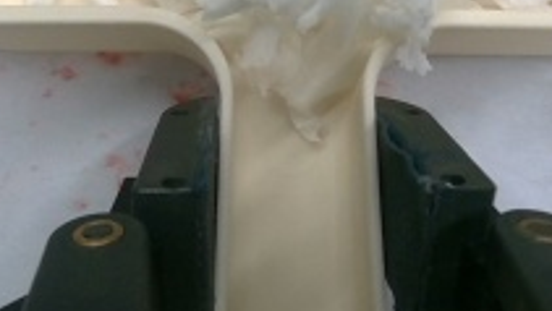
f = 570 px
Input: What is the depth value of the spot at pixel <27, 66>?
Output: 0.116 meters
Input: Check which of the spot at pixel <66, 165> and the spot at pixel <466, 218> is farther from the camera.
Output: the spot at pixel <66, 165>
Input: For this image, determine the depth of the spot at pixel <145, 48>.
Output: 0.102 meters
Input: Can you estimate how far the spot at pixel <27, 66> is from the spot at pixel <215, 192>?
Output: 0.058 meters
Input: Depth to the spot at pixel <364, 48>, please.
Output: 0.096 meters
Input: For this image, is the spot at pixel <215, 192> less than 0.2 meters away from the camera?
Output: yes
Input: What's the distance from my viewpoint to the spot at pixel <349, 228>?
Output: 0.096 meters
